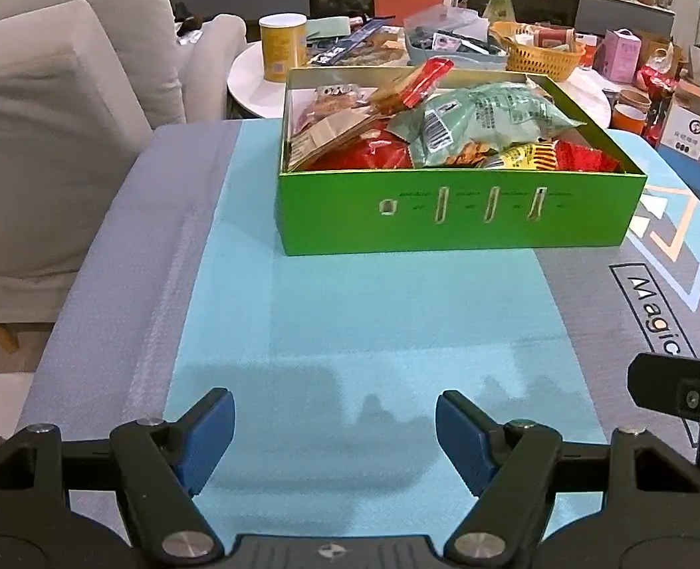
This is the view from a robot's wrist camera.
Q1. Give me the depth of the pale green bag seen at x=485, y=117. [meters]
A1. 0.330 meters

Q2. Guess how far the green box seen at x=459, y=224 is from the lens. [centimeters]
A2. 34.2 centimeters

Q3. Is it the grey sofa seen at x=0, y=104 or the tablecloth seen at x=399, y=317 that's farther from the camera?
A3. The grey sofa

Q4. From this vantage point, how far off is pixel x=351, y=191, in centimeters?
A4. 31.7 centimeters

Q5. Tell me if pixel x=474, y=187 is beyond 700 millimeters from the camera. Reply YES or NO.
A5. NO

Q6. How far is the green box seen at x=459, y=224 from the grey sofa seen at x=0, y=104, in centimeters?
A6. 42.3 centimeters

